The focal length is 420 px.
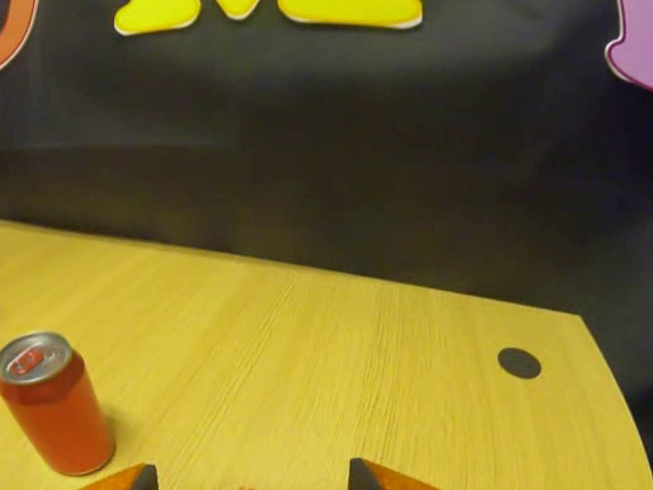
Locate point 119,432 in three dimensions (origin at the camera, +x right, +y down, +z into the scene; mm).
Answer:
(-162, 167, 260)

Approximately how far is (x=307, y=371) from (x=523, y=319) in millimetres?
314

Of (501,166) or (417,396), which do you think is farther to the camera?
(501,166)

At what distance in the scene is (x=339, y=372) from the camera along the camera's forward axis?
0.37m

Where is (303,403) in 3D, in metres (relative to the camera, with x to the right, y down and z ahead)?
(-0.016, 0.154, 0.326)

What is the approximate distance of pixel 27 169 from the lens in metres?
0.50

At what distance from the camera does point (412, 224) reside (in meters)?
0.48

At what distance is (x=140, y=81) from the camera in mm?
418

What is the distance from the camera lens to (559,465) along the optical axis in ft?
0.88

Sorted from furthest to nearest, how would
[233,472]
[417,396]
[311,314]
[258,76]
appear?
[311,314]
[258,76]
[417,396]
[233,472]

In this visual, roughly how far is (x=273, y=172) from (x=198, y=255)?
7.72 inches

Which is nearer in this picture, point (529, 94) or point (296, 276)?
point (529, 94)

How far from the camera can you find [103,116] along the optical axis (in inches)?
17.57

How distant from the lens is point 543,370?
1.307 feet

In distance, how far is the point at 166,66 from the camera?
406 mm

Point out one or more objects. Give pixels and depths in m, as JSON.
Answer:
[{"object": "desk", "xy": [329, 335], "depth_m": 0.425}, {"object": "pop can", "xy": [55, 403], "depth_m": 0.180}]

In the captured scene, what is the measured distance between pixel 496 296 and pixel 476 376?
0.18 metres

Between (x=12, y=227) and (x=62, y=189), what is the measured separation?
21.0 centimetres
